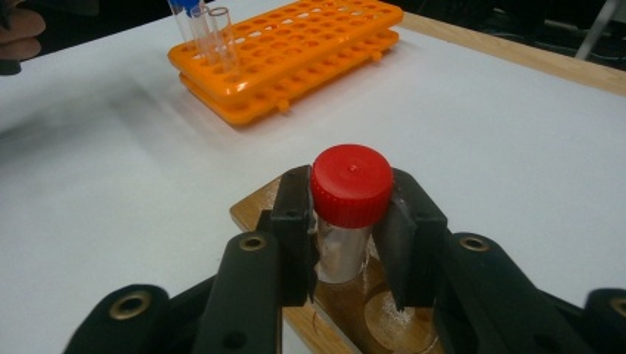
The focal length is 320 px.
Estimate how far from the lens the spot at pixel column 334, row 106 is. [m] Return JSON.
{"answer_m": 0.324}
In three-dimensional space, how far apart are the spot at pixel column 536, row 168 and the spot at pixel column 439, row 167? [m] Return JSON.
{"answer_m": 0.074}
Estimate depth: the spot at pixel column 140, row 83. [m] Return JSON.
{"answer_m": 0.385}
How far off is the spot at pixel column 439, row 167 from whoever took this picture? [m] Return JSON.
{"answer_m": 0.258}
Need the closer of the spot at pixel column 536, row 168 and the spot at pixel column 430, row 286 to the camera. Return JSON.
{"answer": "spot at pixel column 430, row 286"}
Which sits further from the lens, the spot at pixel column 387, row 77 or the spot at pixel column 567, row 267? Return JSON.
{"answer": "spot at pixel column 387, row 77"}
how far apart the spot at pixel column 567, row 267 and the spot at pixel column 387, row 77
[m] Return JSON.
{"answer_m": 0.243}
